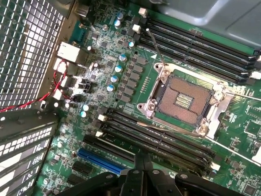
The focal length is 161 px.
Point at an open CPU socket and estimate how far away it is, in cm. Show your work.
Location: (185, 98)
Edge pixels: (153, 87), (219, 115)
Apparent size = √((219 - 153)² + (115 - 87)²) = 72 px
Real size ≈ 8.6 cm
Depth = focal length · real size / apparent size = 161 · 8.6 / 72 = 19.2 cm
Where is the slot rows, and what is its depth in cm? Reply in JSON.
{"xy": [159, 139], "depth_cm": 20.7}
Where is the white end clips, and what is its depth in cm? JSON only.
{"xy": [102, 118], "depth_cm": 19.7}
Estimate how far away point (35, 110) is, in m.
0.195
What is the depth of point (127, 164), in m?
0.216
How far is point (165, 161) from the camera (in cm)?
20.7
